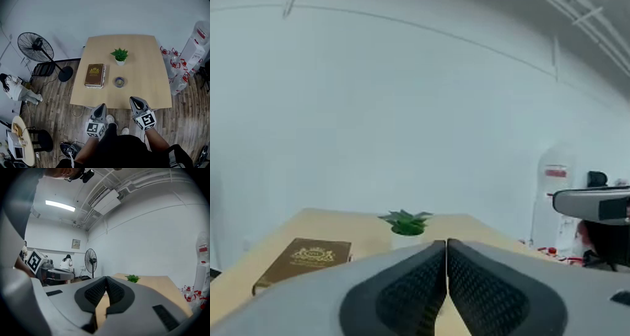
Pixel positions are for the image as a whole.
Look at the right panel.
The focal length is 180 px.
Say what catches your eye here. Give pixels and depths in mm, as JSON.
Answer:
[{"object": "book", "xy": [301, 260], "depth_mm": 347}]

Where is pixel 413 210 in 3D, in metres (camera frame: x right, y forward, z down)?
(-0.045, 1.199, 0.271)

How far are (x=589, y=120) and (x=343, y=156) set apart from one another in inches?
101.46

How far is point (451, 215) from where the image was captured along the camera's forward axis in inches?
48.98

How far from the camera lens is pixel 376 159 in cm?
113.0

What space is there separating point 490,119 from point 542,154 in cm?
63.8

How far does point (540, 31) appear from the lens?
1.413 m

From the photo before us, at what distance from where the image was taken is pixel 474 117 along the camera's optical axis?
4.178 ft

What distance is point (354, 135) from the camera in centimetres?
109.1

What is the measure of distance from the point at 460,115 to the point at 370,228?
92.0 cm

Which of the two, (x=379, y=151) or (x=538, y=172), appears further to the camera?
(x=538, y=172)

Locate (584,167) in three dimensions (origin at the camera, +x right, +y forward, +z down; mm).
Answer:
(1839, 1644, 31)

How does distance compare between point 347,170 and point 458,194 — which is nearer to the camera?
point 347,170

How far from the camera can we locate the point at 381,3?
41.60 inches

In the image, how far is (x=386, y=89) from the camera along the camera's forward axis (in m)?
1.117

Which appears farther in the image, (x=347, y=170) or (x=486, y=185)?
(x=486, y=185)

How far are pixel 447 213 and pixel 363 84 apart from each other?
101.7 centimetres

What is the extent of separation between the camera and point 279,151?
99.2cm
